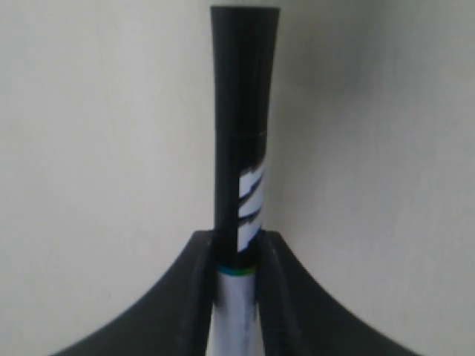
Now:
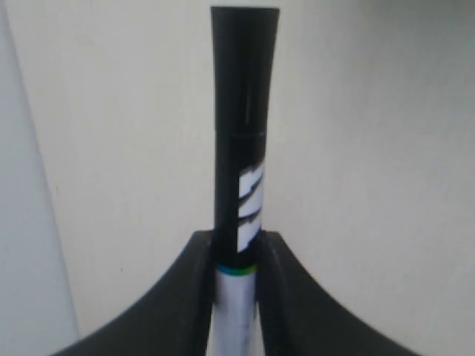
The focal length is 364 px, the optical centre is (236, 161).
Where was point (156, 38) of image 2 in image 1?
[73, 103]
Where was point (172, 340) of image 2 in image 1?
on the gripper
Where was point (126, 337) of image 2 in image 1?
on the gripper
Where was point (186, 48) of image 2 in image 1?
[108, 104]
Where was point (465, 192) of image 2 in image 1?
[466, 176]
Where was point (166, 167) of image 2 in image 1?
[116, 252]
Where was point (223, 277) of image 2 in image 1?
moved
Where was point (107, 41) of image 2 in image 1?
[21, 123]
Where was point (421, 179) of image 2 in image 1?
[409, 176]
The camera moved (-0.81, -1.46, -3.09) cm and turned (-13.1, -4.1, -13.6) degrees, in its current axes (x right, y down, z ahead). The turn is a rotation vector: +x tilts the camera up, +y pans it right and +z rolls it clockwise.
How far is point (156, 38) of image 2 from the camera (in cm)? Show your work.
Same point in image 1: (73, 103)
Lens distortion: small
Without the rotation = (73, 103) rotated by (13.1, 4.1, 13.6) degrees = (121, -20)
Disparity in y = -20 - 38 = -58 px
Pixels from centre = -20 - 161 = -181 px
Depth = (focal length × move down - pixels from centre × move ahead) / disparity = (364 × (-1.46) - (-181) × (-3.09)) / (-58) = (-531.44 - 559.29) / (-58) = -1090.73 / (-58) = 18.8 cm
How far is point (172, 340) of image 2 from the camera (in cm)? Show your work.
Same point in image 1: it moves with the camera, so can't triangulate
Depth ≈ 6.2 cm
